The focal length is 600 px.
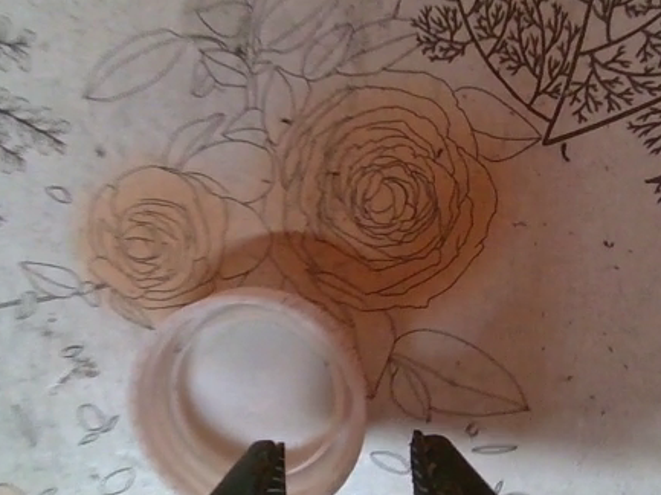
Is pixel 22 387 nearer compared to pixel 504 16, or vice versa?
pixel 504 16

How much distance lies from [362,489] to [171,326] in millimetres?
47

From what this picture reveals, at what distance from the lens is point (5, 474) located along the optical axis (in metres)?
0.119

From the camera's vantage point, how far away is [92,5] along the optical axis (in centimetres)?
10.5

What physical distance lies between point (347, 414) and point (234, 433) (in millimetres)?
22

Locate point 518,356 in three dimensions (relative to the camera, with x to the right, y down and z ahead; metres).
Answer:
(0.033, 0.019, 0.102)

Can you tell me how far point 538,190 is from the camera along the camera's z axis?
99mm

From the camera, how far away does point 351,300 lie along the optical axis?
0.345ft

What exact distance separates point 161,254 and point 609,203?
0.257 ft

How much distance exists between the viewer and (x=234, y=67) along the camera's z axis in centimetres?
10.3

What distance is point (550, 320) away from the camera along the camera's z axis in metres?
0.101

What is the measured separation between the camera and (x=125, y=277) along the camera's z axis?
0.111 metres

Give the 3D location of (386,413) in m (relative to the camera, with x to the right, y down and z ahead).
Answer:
(0.010, 0.030, 0.107)

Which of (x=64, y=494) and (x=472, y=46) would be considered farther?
(x=64, y=494)

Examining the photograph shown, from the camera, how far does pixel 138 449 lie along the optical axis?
0.376 feet

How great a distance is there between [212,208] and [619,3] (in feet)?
0.245

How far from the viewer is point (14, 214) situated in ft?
0.368

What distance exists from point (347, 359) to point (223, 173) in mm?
40

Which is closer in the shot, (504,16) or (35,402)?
(504,16)

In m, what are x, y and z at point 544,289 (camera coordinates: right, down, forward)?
(0.036, 0.007, 0.100)

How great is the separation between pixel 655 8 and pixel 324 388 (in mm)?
83
